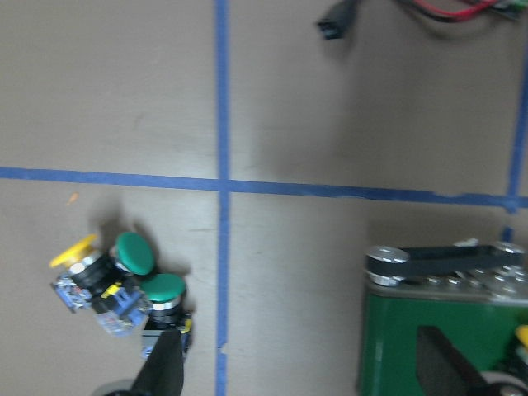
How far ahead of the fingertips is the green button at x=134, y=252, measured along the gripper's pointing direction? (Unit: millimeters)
152 mm.
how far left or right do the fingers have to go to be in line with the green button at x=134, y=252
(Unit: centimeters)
Left 12.1 cm.
